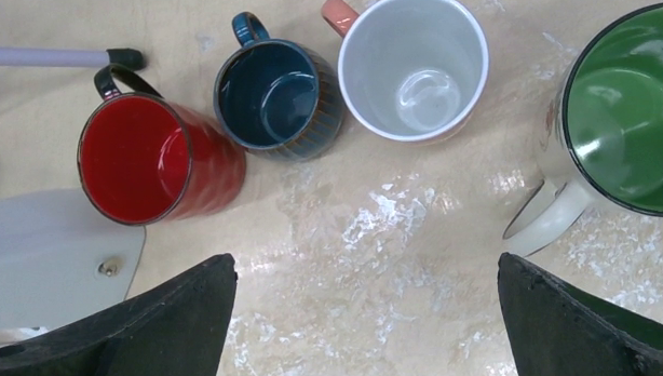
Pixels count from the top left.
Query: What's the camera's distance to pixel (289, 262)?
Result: Its depth is about 38 cm.
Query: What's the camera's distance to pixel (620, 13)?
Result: Its depth is about 31 cm.
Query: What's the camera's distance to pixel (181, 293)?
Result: Its depth is about 11 cm.
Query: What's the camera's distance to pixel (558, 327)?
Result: Its depth is about 10 cm.
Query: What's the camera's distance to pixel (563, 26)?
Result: Its depth is about 32 cm.
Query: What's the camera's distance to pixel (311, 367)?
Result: Its depth is about 37 cm.
